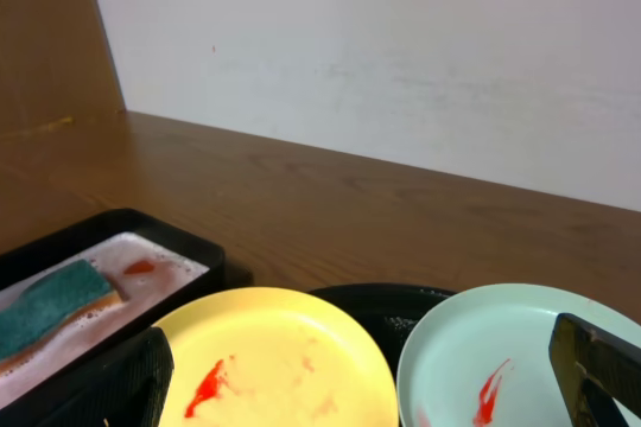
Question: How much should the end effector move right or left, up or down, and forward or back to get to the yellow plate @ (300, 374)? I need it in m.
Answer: 0.035m to the left, 0.150m down, 0.131m forward

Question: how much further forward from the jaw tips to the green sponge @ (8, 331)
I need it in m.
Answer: approximately 0.155m

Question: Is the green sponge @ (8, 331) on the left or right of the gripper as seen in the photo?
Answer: left

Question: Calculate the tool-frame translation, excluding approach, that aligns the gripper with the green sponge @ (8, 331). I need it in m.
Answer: 0.263m to the left, 0.135m down

